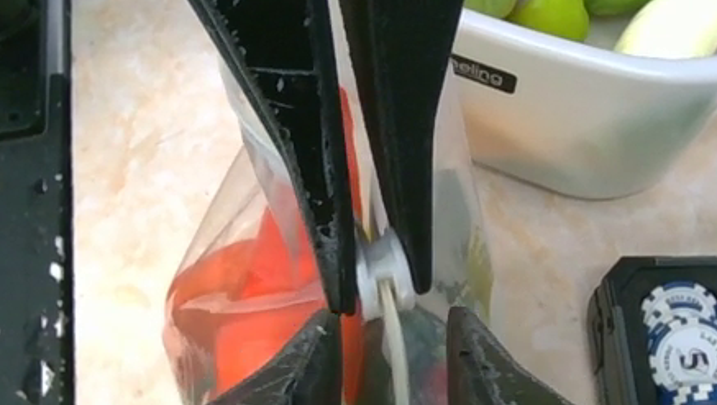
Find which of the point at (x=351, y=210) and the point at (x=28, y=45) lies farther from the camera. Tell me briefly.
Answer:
The point at (x=28, y=45) sits farther back.
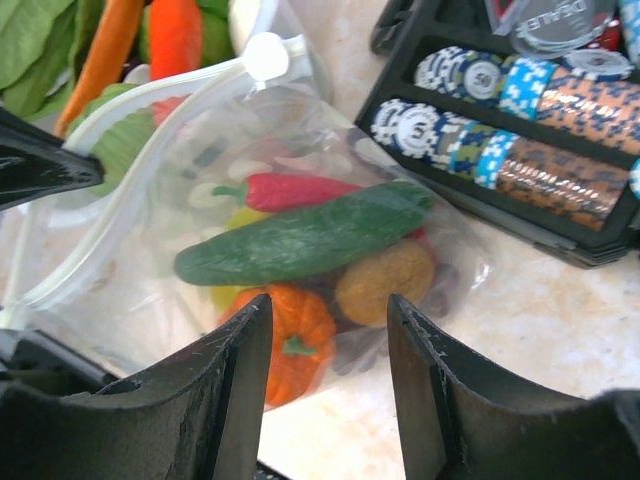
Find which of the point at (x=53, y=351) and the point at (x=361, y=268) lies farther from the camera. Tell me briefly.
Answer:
The point at (x=53, y=351) sits farther back.
